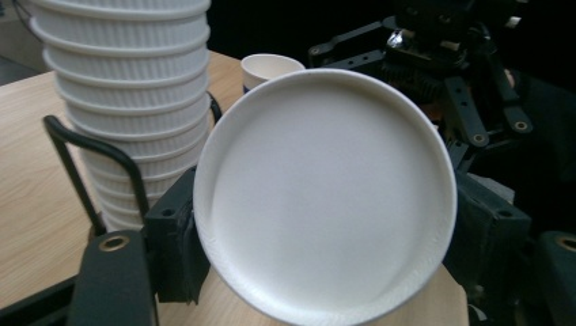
### Tell me the distance between the camera and the surface at (x=318, y=190). Report lengths in inches. Roughly is fine.
3 inches

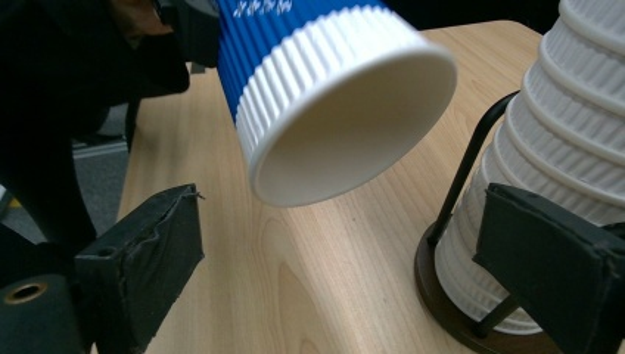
### Tell me the distance between the camera and the surface at (x=599, y=201). Report lengths in inches. Roughly is fine.
4 inches

